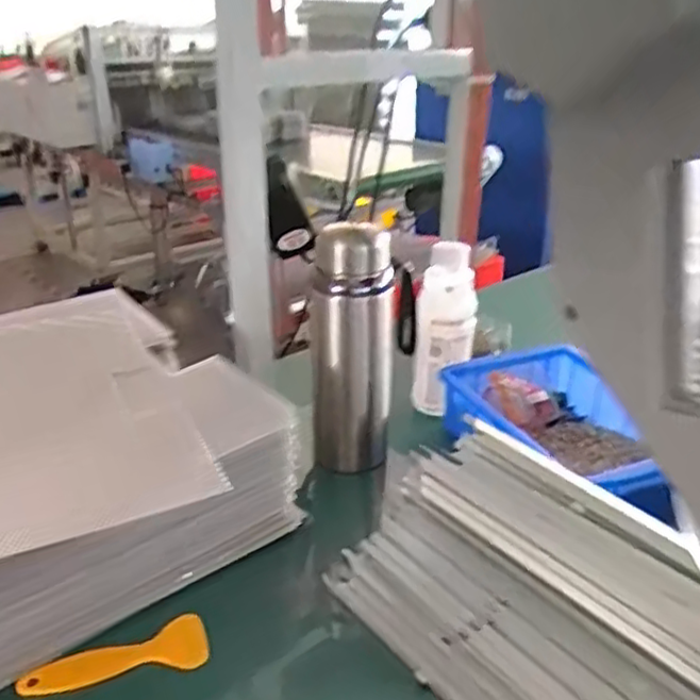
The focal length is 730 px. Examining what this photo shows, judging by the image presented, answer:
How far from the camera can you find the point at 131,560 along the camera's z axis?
1.756 feet

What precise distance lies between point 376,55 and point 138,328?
410 millimetres

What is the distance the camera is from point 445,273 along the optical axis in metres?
0.807

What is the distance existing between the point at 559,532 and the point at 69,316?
0.500 metres

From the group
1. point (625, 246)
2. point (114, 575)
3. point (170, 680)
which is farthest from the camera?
point (170, 680)

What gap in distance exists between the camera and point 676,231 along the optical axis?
0.593 feet

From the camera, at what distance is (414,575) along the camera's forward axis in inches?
22.59

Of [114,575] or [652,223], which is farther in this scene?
[114,575]

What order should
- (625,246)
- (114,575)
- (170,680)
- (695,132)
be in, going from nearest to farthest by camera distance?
(695,132), (625,246), (114,575), (170,680)

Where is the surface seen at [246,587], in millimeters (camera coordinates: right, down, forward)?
(-92, 211, 648)

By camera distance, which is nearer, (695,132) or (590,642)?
(695,132)

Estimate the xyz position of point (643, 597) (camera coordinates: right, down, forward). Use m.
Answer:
(0.199, 0.168, 0.494)

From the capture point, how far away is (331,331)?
67.4 centimetres

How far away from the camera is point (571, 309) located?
0.211 m

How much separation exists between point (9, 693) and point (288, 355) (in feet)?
1.842

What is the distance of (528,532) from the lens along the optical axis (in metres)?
0.556

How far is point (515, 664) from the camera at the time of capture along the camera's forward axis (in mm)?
502

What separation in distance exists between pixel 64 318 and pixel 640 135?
64.8cm

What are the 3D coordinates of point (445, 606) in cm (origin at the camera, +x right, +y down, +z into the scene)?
(7.1, 19.3, 54.6)

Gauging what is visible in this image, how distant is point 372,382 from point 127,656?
328mm

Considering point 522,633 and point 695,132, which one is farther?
point 522,633

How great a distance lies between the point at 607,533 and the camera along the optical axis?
532 millimetres

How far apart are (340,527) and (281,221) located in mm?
353
